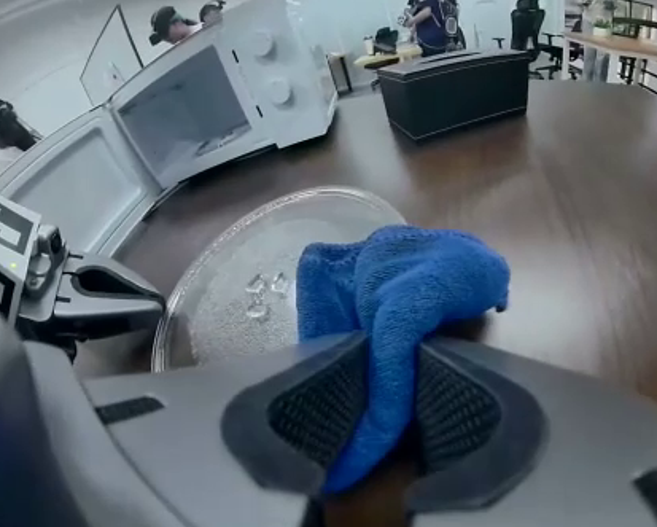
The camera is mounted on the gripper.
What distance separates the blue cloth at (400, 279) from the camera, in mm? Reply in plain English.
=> Looking through the camera, the blue cloth at (400, 279) is about 104 millimeters away.
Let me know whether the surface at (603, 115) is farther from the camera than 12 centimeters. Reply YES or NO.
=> YES
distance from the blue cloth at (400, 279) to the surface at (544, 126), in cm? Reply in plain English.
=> The direct distance between the blue cloth at (400, 279) and the surface at (544, 126) works out to 32.8 centimeters.
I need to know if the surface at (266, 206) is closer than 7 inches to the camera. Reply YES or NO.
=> NO
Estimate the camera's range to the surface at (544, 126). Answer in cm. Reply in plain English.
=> Seen from the camera, the surface at (544, 126) lies at a depth of 20.2 centimeters.
